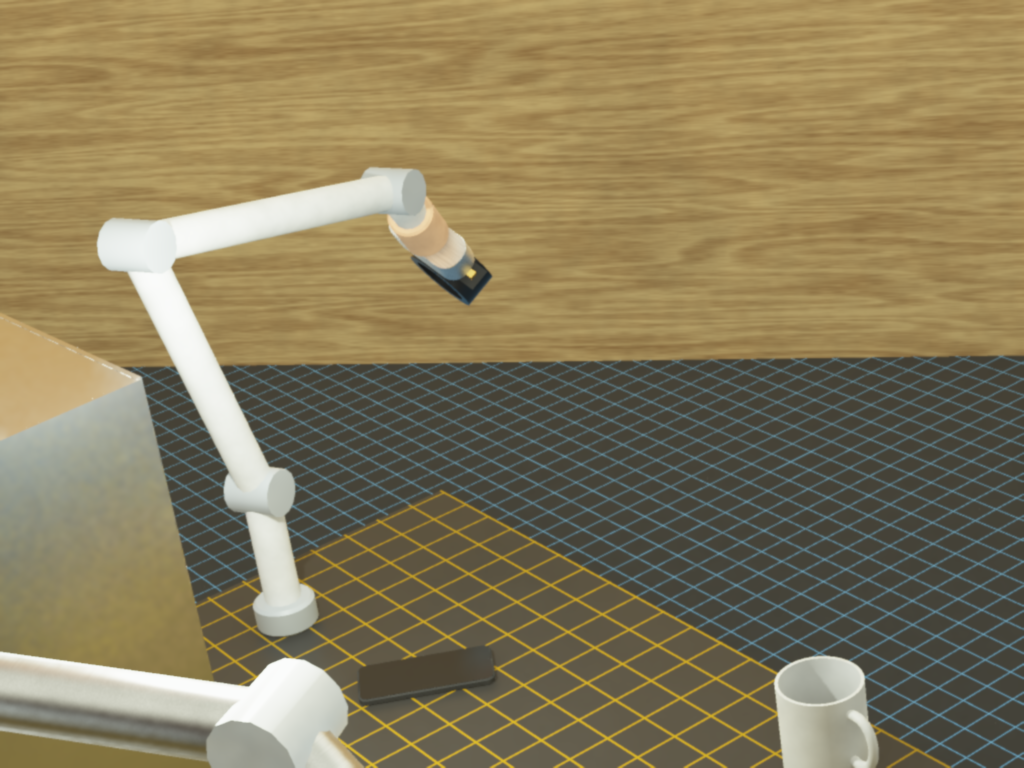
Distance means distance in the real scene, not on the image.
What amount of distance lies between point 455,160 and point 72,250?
3.251 ft

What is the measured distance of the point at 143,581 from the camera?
2.151 metres

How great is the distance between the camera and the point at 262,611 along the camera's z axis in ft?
8.314

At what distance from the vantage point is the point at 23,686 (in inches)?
67.99

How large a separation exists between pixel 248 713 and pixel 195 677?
1.887 ft

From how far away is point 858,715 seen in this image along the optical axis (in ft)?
6.837

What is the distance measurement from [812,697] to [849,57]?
236.3 centimetres

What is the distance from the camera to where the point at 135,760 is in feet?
7.211

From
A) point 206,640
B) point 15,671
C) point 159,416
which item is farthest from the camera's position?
point 159,416

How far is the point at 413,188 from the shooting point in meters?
2.585

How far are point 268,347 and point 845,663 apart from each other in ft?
9.839

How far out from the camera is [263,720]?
1.655m

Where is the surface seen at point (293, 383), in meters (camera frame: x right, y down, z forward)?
(-0.496, -0.001, 4.894)

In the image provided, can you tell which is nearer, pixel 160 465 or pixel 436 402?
pixel 160 465

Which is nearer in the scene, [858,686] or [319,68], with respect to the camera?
[858,686]

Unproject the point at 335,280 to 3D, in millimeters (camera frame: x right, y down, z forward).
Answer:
(-398, -233, 4860)

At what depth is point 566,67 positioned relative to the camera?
448.0 cm

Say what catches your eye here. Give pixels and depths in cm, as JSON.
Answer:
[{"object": "phone", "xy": [425, 675], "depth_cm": 240.4}]
